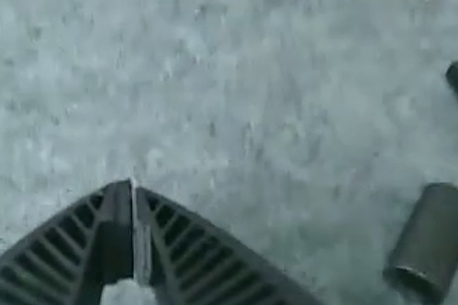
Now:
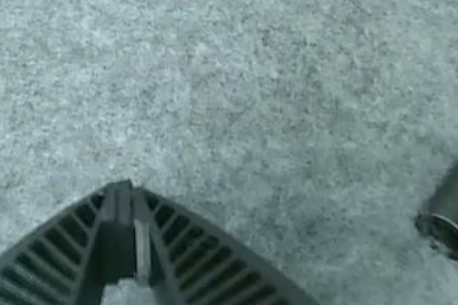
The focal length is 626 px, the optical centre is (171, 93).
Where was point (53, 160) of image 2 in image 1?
hidden
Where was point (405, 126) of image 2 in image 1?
[357, 185]
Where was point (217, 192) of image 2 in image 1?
hidden
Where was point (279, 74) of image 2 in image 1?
[230, 162]
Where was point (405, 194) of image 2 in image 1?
[368, 250]
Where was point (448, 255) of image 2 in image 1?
[422, 302]
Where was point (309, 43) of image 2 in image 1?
[254, 126]
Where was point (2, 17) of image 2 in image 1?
out of view
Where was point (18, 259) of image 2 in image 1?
on the gripper
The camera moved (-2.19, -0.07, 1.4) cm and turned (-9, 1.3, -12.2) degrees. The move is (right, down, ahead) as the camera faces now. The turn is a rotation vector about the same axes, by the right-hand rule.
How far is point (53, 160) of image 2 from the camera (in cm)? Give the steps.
In image 1: hidden, so can't triangulate
Depth by eye: about 18.4 cm
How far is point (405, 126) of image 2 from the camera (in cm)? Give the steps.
In image 1: (357, 185)
Lens distortion: small
Corrected for the turn = (357, 185) rotated by (9, -1.3, 12.2) degrees = (326, 121)
Disparity in x = 326 - 405 = -79 px
Pixels from centre = 326 - 171 = 155 px
Depth = (focal length * move right - pixels from centre * move ahead) / disparity = (626 * (-2.19) - 155 * 1.4) / (-79) = (-1370.94 - 217) / (-79) = -1587.94 / (-79) = 20.1 cm
